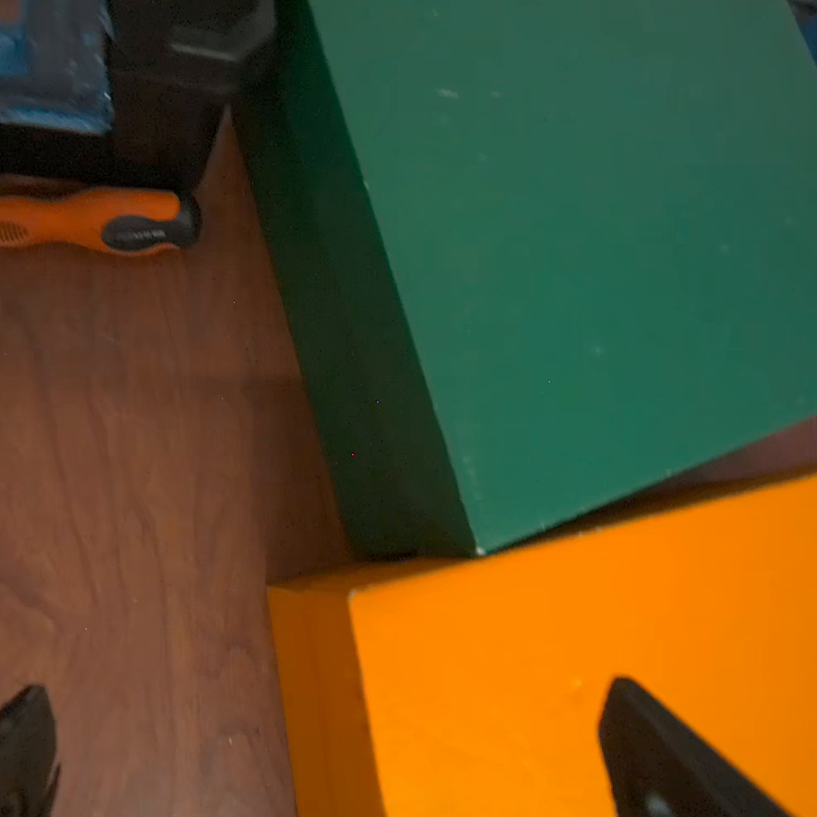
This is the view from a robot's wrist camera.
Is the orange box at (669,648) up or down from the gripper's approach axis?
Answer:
down
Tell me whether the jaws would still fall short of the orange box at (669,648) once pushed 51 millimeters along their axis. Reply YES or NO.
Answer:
YES
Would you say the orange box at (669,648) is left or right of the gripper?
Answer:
right
